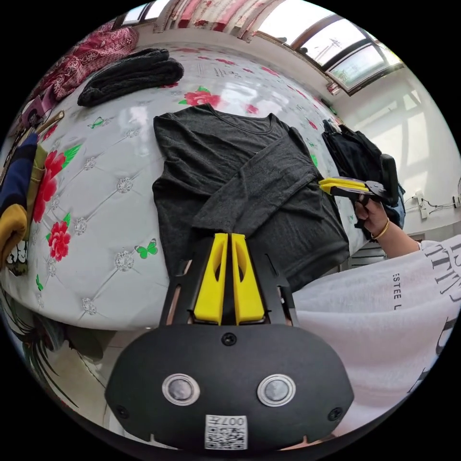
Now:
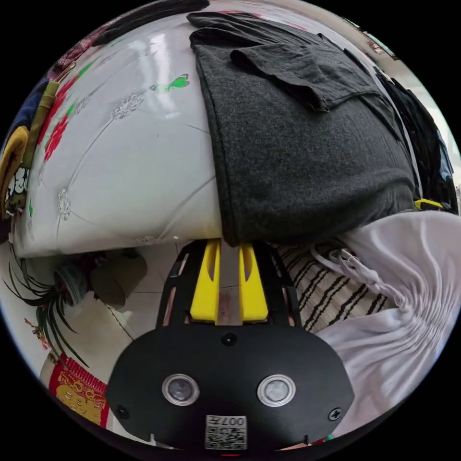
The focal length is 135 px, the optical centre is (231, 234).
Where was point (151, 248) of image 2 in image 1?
hidden
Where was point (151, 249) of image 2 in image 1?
hidden
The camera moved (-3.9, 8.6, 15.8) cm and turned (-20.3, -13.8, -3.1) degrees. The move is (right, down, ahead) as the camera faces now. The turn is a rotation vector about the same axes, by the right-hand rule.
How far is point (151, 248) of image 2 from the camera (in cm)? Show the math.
Match in image 1: hidden, so can't triangulate
Estimated depth ≈ 89.7 cm
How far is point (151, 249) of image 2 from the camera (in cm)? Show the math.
Match in image 1: hidden, so can't triangulate
Estimated depth ≈ 90.0 cm
